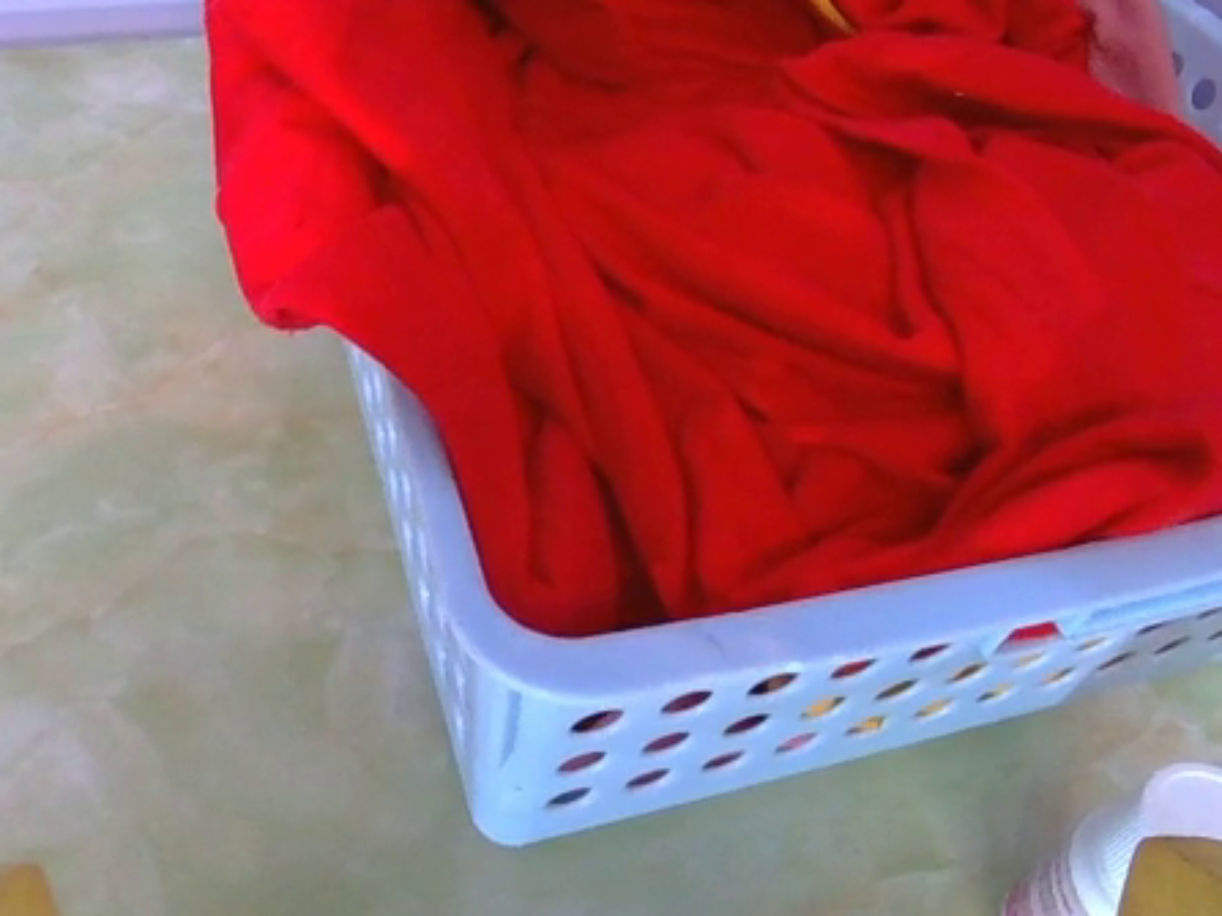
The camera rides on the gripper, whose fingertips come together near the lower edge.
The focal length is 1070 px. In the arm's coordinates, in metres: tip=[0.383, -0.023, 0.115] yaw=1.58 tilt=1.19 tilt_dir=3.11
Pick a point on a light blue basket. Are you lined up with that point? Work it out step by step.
Light blue basket: pixel (835, 693)
Spot straight below the gripper: below the picture
Gap right in the picture: about 0.050 m
Gap up in the picture: about 0.062 m
Picture right, in the arm's axes = (cos(yaw), sin(yaw)) = (cos(1.58), sin(1.58)) = (-0.009, 1.000)
Picture up, in the arm's axes = (-sin(yaw), cos(yaw)) = (-1.000, -0.009)
Move = gap right * picture right + gap up * picture up = 0.050 * (-0.009, 1.000) + 0.062 * (-1.000, -0.009) = (-0.062, 0.049) m
Target = tip + move = (0.383, -0.023) + (-0.062, 0.049) = (0.321, 0.026) m
Length of the move = sqrt((-0.062)^2 + 0.049^2) = 0.079 m
Lined up (within 0.02 m)? 0.079 >= 0.02, so no
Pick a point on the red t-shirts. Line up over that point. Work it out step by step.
Red t-shirts: pixel (780, 269)
Spot straight below the gripper: below the picture
Gap right in the picture: about 0.041 m
Gap up in the picture: about 0.131 m
Picture right, in the arm's axes = (cos(yaw), sin(yaw)) = (cos(1.58), sin(1.58)) = (-0.009, 1.000)
Picture up, in the arm's axes = (-sin(yaw), cos(yaw)) = (-1.000, -0.009)
Move = gap right * picture right + gap up * picture up = 0.041 * (-0.009, 1.000) + 0.131 * (-1.000, -0.009) = (-0.131, 0.040) m
Target = tip + move = (0.383, -0.023) + (-0.131, 0.040) = (0.252, 0.017) m
Length of the move = sqrt((-0.131)^2 + 0.040^2) = 0.137 m
Lined up before the move (within 0.02 m)? 0.137 >= 0.02, so no
